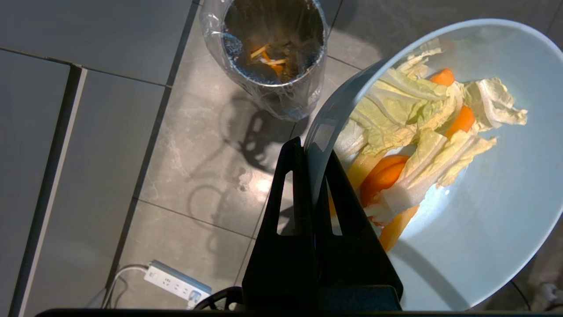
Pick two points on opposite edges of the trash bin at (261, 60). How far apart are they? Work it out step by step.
Real span: about 20.8 cm
Edges: (216, 60), (325, 60)
Span in the image = 325 - 216 = 109 px
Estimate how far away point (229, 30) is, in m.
0.537
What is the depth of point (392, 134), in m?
0.114
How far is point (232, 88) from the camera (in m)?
0.827
